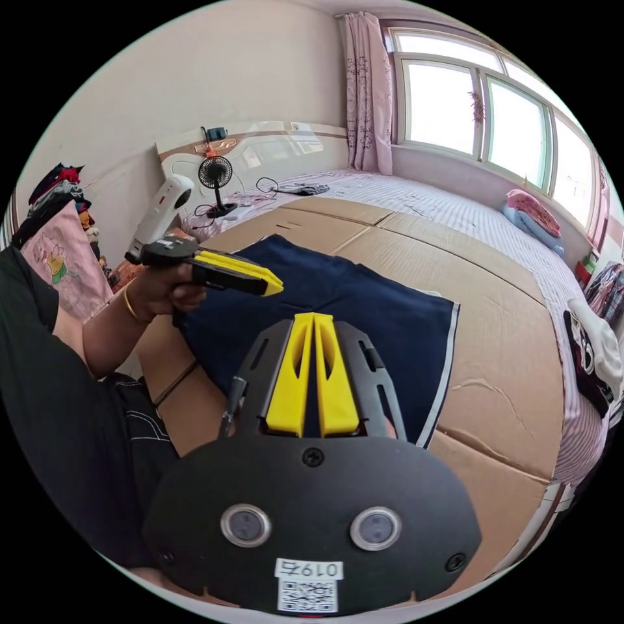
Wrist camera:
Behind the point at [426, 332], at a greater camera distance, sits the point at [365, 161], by 2702 mm.
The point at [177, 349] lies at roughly 511 mm from the camera.
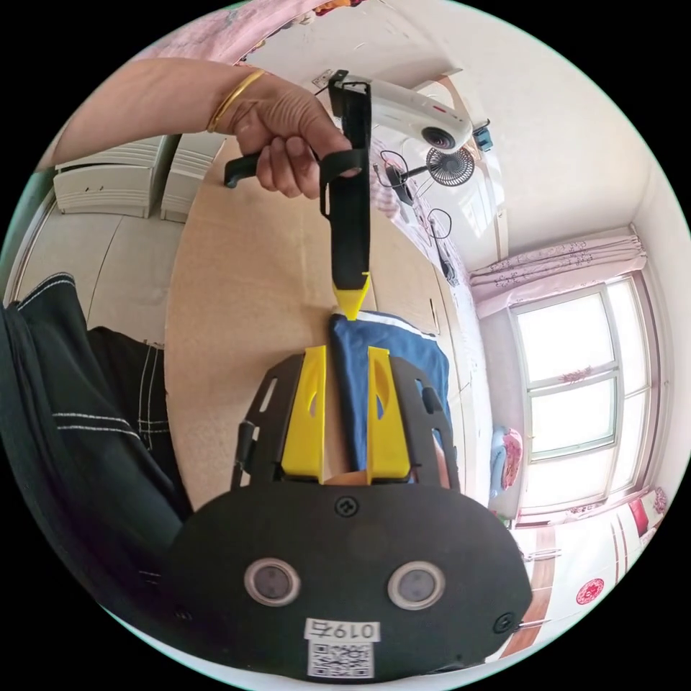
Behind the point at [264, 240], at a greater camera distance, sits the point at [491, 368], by 3486 mm.
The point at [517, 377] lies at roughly 3469 mm from the camera.
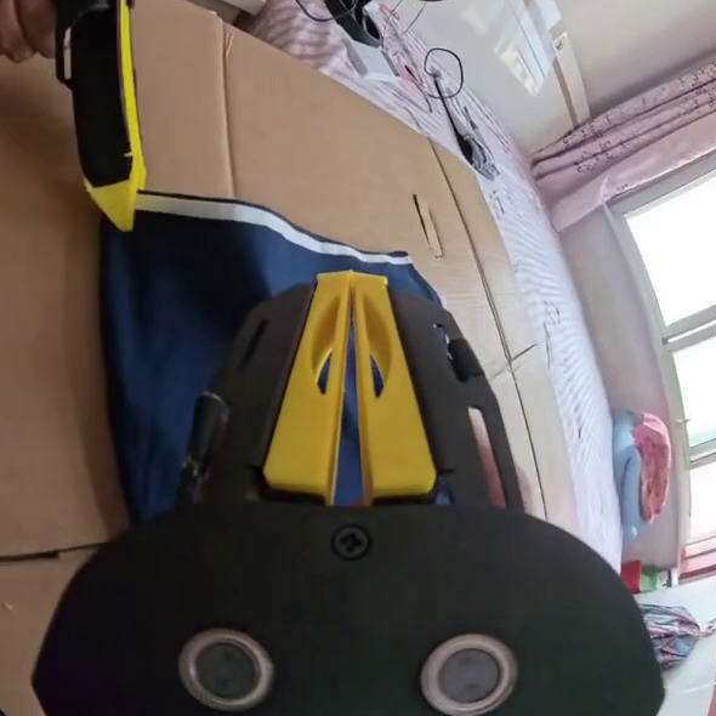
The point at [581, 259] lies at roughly 3590 mm from the camera.
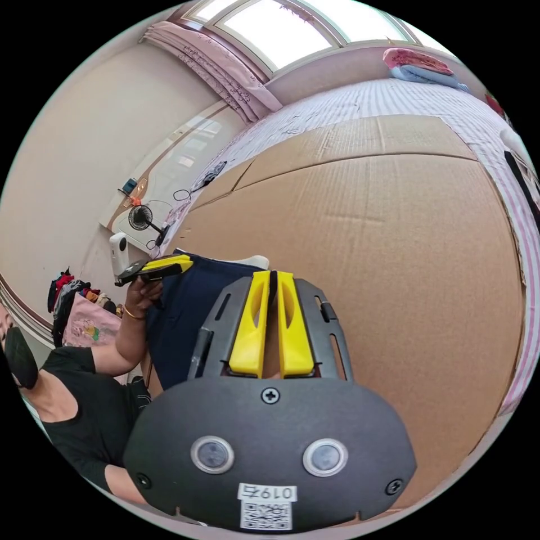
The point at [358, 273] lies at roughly 209 mm from the camera.
